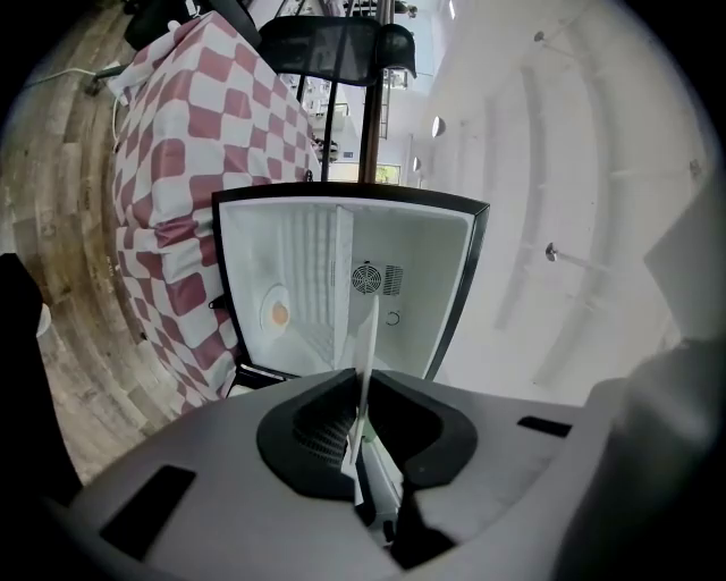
Tell me the distance from the viewpoint to point (312, 174).
Options: 65 cm | 16 cm | 8 cm | 32 cm
65 cm
Depth reading at point (304, 363)?
Options: 38 cm | 59 cm | 90 cm
38 cm
Who's farther from the camera here, point (395, 286) or point (208, 342)?
Options: point (208, 342) | point (395, 286)
point (395, 286)
So how far is point (289, 271) from point (208, 342)?
Options: 49 cm | 16 cm | 87 cm | 28 cm
28 cm
Need depth of point (289, 271) from the camera.
Options: 48 cm | 226 cm | 491 cm | 104 cm
48 cm
Can you tell how far point (355, 238) is from the camera?
Options: 43 cm | 91 cm
43 cm
At what distance from the camera does point (372, 284) appear?
Options: 23 cm | 46 cm | 65 cm | 32 cm
46 cm
how far is point (355, 238) from point (372, 284) in real life
Options: 4 cm | 6 cm | 13 cm | 9 cm
13 cm
